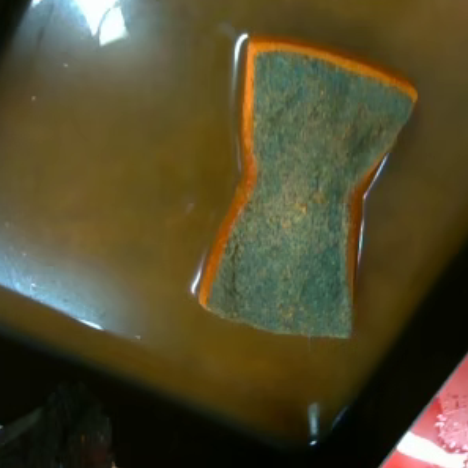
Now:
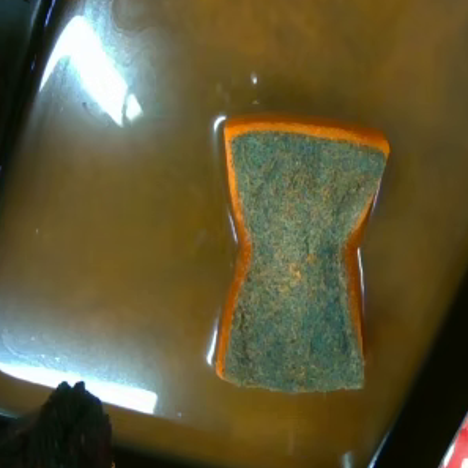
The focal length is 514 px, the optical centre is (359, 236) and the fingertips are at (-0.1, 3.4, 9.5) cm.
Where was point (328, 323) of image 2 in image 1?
[324, 267]
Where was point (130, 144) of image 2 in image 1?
[139, 47]
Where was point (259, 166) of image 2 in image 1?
[282, 89]
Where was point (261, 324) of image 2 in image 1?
[255, 257]
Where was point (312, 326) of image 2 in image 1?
[308, 267]
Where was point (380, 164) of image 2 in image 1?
[407, 109]
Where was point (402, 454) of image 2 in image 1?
[373, 410]
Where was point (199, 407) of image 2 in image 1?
[173, 334]
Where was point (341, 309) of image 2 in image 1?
[338, 255]
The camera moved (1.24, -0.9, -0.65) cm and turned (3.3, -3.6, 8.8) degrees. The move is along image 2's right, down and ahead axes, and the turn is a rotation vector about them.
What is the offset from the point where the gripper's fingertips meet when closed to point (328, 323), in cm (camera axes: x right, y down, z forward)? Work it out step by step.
In image 1: (324, 267)
Lens distortion: small
With the camera's turn undone = (324, 267) rotated by (-3.3, 3.6, -8.8) degrees = (364, 299)
Disparity in x = 364 - 328 = 36 px
Pixels from centre = 364 - 359 = 5 px
Depth = (focal length * move right - pixels from centre * move ahead) / disparity = (514 * 1.24 - 5 * (-0.65)) / 36 = (637.36 - (-3.25)) / 36 = 640.61 / 36 = 17.8 cm
Right of the camera = (x - centre x) * depth / focal length = (328 - 359) * 17.8 / 514 = -1.1 cm
Down from the camera = (y - centre y) * depth / focal length = (323 - 236) * 17.8 / 514 = 3.0 cm
Offset = (right, down, depth) - fingertips = (-1.1, 3.0, 17.8) - (-0.1, 3.4, 9.5) = (-1.0, -0.4, 8.3) cm
Between the fingers? no
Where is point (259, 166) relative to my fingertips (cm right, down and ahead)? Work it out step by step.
In image 1: (282, 89)
Lens distortion: small
With the camera's turn undone = (282, 89) rotated by (-3.3, 3.6, -8.8) degrees = (297, 132)
Disparity in x = 297 - 259 = 38 px
Pixels from centre = 297 - 359 = -62 px
Depth = (focal length * move right - pixels from centre * move ahead) / disparity = (514 * 1.24 - (-62) * (-0.65)) / 38 = (637.36 - 40.3) / 38 = 597.06 / 38 = 15.7 cm
Right of the camera = (x - centre x) * depth / focal length = (259 - 359) * 15.7 / 514 = -3.1 cm
Down from the camera = (y - centre y) * depth / focal length = (166 - 236) * 15.7 / 514 = -2.1 cm
Offset = (right, down, depth) - fingertips = (-3.1, -2.1, 15.7) - (-0.1, 3.4, 9.5) = (-3.0, -5.5, 6.2) cm
Between the fingers? no
